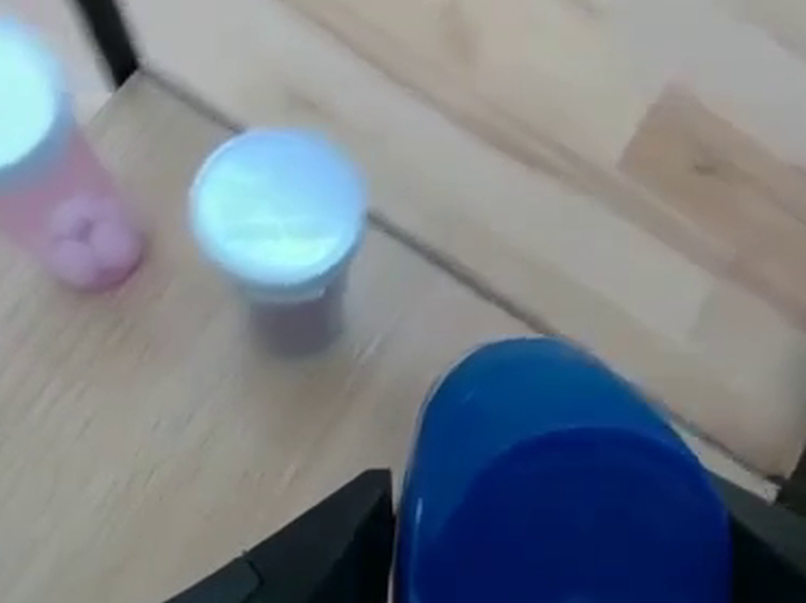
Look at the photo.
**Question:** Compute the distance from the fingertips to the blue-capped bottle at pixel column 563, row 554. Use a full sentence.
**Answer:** Measured at the fingertips, my distance to the blue-capped bottle at pixel column 563, row 554 is 3.4 centimeters.

